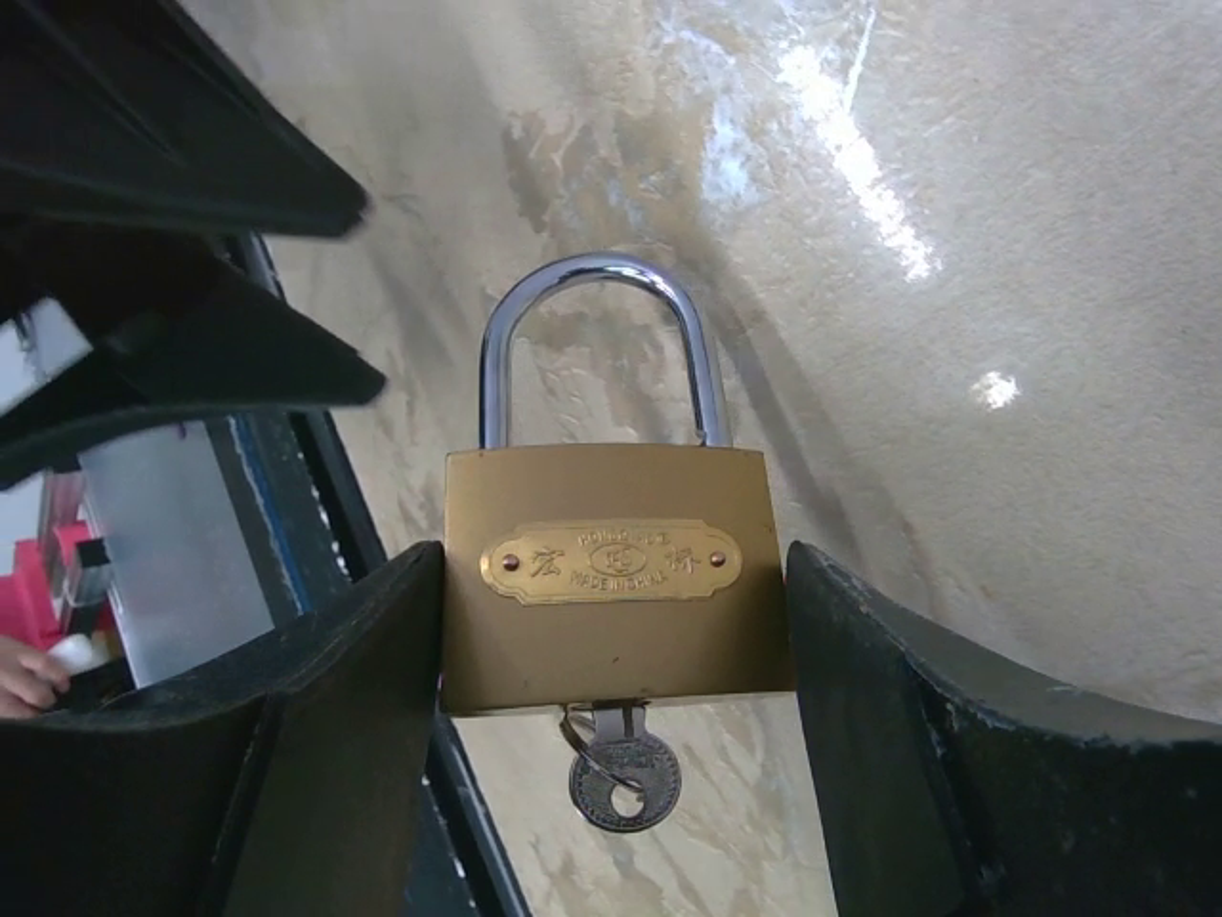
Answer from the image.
The shackle located at <562, 276> to the key located at <625, 759>, how far? Measure in cm.
=> I get 9.8 centimetres.
open gripper how much for the brass padlock? Measure in cm.
=> Roughly 6.2 centimetres.
Determine the length of the brass padlock. Measure in cm.
=> About 9.3 centimetres.
